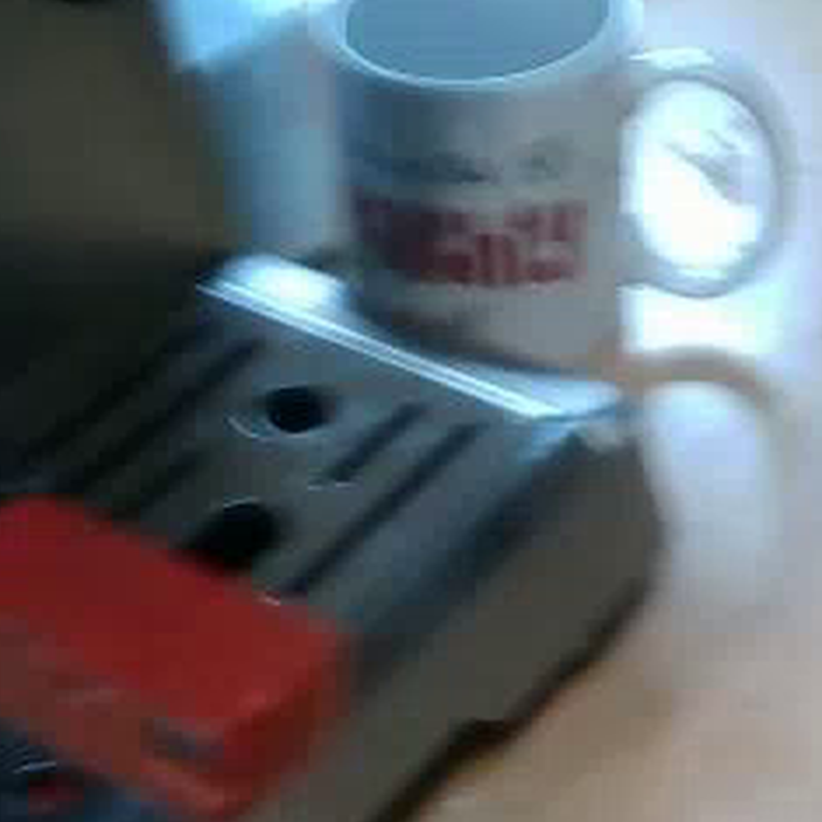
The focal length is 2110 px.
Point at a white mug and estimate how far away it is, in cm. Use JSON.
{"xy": [526, 124], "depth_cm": 52.9}
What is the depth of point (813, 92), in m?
0.707
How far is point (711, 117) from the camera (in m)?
0.696
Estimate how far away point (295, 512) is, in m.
0.457
